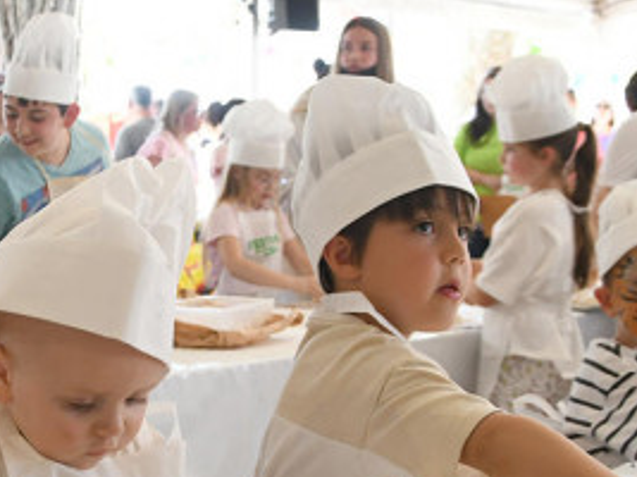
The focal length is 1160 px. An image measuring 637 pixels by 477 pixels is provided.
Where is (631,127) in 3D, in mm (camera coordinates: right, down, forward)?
(1124, -397, 4505)

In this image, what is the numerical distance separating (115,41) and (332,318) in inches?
415

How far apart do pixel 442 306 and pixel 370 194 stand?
0.23m

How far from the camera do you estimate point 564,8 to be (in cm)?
1006

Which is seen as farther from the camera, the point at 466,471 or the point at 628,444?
the point at 628,444

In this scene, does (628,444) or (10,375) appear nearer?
(10,375)

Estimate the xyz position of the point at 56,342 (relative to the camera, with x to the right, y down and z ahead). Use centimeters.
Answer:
(-32, 13, 139)

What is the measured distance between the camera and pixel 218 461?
3.65m

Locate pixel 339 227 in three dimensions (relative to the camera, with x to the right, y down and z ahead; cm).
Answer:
(3, -2, 206)

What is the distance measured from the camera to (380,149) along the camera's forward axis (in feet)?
6.73

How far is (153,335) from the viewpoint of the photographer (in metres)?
1.38

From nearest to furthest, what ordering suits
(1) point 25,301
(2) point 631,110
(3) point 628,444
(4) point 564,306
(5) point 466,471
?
(1) point 25,301, (5) point 466,471, (3) point 628,444, (4) point 564,306, (2) point 631,110

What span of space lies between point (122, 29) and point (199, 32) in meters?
0.81

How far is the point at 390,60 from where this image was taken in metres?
5.70

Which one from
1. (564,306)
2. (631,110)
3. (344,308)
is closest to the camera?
(344,308)

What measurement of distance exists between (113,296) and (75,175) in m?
3.22

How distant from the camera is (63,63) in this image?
14.9ft

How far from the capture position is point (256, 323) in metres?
4.27

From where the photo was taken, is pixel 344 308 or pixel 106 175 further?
pixel 344 308

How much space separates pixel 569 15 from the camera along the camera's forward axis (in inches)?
399

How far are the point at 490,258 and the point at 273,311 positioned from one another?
0.83 meters

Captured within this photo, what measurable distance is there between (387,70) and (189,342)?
2234mm

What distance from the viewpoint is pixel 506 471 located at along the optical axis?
161cm
